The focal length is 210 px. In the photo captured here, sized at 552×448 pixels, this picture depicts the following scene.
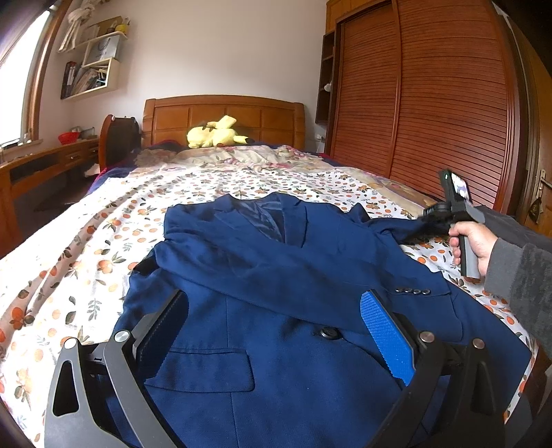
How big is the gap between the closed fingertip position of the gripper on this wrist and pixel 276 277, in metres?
0.139

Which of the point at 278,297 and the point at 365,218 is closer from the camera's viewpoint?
the point at 278,297

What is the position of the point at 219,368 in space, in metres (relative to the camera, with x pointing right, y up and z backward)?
(-0.051, -0.126, -0.162)

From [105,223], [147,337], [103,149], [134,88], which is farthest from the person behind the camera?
[134,88]

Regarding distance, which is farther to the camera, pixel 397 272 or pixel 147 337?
pixel 397 272

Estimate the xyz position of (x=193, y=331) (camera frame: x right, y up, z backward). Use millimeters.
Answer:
(-87, -105, -196)

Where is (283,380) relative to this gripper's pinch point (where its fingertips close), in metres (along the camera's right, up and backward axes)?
(0.007, -0.094, -0.021)

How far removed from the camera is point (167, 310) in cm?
8.5

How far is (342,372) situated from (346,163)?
1.550 m

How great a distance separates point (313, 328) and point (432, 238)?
1.555 ft

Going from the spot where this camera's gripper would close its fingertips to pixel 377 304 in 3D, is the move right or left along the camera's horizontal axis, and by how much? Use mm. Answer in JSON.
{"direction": "right", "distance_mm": 51}

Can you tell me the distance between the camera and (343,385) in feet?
0.441

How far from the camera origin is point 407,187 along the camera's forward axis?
0.788 meters

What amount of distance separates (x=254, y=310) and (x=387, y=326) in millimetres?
172

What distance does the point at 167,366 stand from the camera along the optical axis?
0.495 feet

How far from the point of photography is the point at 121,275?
25.9 cm

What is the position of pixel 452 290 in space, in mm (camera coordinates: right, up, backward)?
(267, -88, -227)

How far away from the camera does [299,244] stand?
15.60 inches

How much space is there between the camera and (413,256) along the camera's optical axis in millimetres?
385

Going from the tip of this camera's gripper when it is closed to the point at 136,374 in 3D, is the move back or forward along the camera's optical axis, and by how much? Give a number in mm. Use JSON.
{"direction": "back", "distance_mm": 82}

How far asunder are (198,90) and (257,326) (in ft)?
6.542

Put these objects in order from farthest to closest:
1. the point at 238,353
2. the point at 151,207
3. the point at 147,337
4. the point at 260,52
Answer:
the point at 260,52
the point at 151,207
the point at 238,353
the point at 147,337

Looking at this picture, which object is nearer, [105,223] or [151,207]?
[105,223]

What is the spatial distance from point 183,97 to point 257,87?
68.5 centimetres

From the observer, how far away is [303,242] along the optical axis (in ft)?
1.347

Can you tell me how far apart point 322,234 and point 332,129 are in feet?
4.839

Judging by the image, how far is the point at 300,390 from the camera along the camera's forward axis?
0.463 feet
